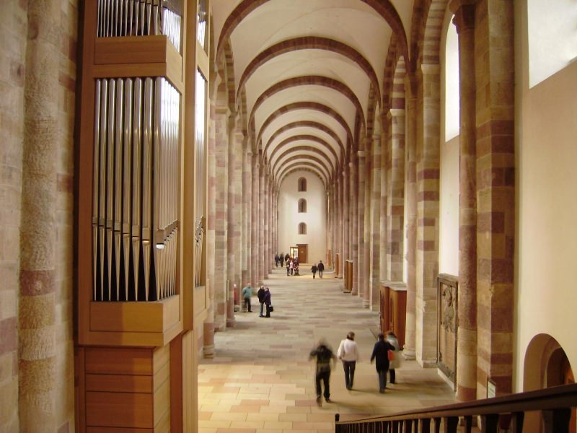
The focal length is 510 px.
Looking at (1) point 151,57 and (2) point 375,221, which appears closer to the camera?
(1) point 151,57

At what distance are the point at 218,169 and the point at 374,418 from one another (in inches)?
464

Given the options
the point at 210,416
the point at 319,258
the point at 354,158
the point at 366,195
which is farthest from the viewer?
the point at 319,258

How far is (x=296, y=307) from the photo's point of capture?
21438 millimetres

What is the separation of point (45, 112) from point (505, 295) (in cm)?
646

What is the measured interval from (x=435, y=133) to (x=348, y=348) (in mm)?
5313

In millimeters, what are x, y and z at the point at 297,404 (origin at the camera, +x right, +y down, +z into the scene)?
(165, 3435, 9250)

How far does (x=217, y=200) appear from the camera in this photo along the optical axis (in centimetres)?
1513

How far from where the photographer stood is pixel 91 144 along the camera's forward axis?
14.8ft

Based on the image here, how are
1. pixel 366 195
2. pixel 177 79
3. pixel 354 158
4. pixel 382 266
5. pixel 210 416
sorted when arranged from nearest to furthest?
pixel 177 79 → pixel 210 416 → pixel 382 266 → pixel 366 195 → pixel 354 158

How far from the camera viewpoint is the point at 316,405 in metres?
9.20

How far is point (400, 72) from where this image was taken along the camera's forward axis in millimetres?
14992

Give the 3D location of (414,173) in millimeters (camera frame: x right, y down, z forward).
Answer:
(3222, -1099, 12953)

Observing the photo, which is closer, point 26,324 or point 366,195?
point 26,324

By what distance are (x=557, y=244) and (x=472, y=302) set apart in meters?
2.10

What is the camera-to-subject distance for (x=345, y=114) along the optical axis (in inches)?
1025

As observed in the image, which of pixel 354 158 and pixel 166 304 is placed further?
pixel 354 158

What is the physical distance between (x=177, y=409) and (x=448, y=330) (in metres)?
7.08

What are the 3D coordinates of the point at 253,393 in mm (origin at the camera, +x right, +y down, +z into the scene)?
(-681, 3445, 9844)

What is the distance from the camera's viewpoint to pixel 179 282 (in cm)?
509

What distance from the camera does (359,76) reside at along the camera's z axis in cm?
2030

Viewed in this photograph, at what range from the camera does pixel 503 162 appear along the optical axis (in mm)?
7473

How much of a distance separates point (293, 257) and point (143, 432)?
40.8m
